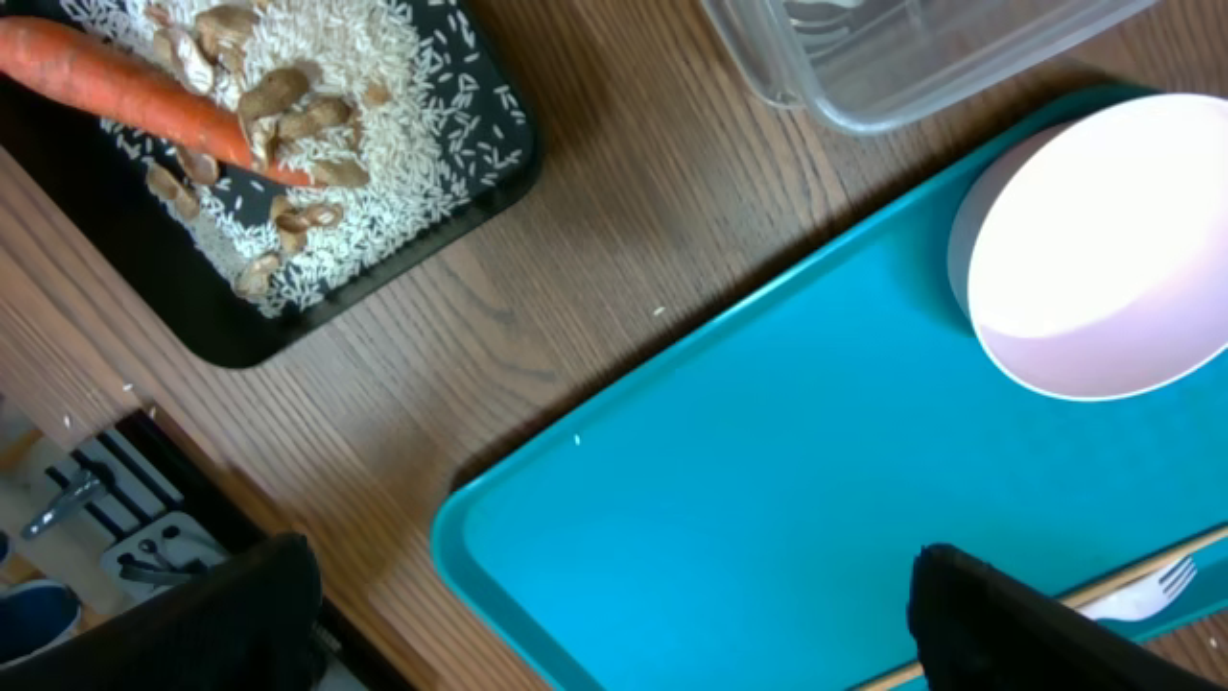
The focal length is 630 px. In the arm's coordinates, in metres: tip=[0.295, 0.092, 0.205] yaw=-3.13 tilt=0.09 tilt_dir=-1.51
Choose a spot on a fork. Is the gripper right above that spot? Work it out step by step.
Fork: pixel (1140, 601)
Going straight down, the gripper lands at: (618, 256)
Error right in the picture ≈ 0.297 m
Error up in the picture ≈ -0.191 m
Picture right, in the arm's axes = (cos(yaw), sin(yaw)) = (cos(-3.13), sin(-3.13)) = (-1.000, -0.012)
Picture up, in the arm's axes = (-sin(yaw), cos(yaw)) = (0.012, -1.000)
Move = error right × picture right + error up × picture up = 0.297 × (-1.000, -0.012) + (-0.191) × (0.012, -1.000) = (-0.299, 0.187) m
Goal = tip + move = (0.295, 0.092) + (-0.299, 0.187) = (-0.004, 0.279) m
Length of the move = √((-0.299)² + 0.187²) = 0.353 m
Lined up (within 0.02 m)? 0.353 ≥ 0.02, so no
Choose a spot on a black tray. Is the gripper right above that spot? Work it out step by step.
Black tray: pixel (52, 137)
Going straight down, the gripper lands at: (618, 256)
Error right in the picture ≈ -0.250 m
Error up in the picture ≈ 0.054 m
Picture right, in the arm's axes = (cos(yaw), sin(yaw)) = (cos(-3.13), sin(-3.13)) = (-1.000, -0.012)
Picture up, in the arm's axes = (-sin(yaw), cos(yaw)) = (0.012, -1.000)
Move = error right × picture right + error up × picture up = -0.250 × (-1.000, -0.012) + 0.054 × (0.012, -1.000) = (0.251, -0.051) m
Goal = tip + move = (0.295, 0.092) + (0.251, -0.051) = (0.546, 0.041) m
Length of the move = √(0.251² + (-0.051)²) = 0.256 m
Lined up (within 0.02 m)? 0.256 ≥ 0.02, so no
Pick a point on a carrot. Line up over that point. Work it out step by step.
Carrot: pixel (83, 73)
Going straight down, the gripper lands at: (618, 256)
Error right in the picture ≈ -0.214 m
Error up in the picture ≈ 0.078 m
Picture right, in the arm's axes = (cos(yaw), sin(yaw)) = (cos(-3.13), sin(-3.13)) = (-1.000, -0.012)
Picture up, in the arm's axes = (-sin(yaw), cos(yaw)) = (0.012, -1.000)
Move = error right × picture right + error up × picture up = -0.214 × (-1.000, -0.012) + 0.078 × (0.012, -1.000) = (0.215, -0.075) m
Goal = tip + move = (0.295, 0.092) + (0.215, -0.075) = (0.510, 0.017) m
Length of the move = √(0.215² + (-0.075)²) = 0.228 m
Lined up to begin with (within 0.02 m)? 0.228 ≥ 0.02, so no
